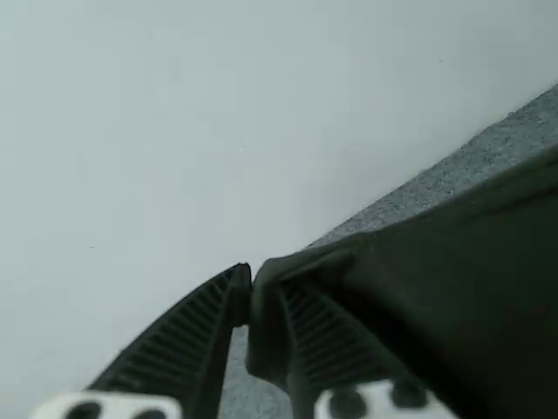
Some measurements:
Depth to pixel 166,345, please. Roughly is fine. 0.09 meters
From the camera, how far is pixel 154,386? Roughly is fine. 0.08 meters
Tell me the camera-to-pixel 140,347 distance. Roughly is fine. 0.09 meters
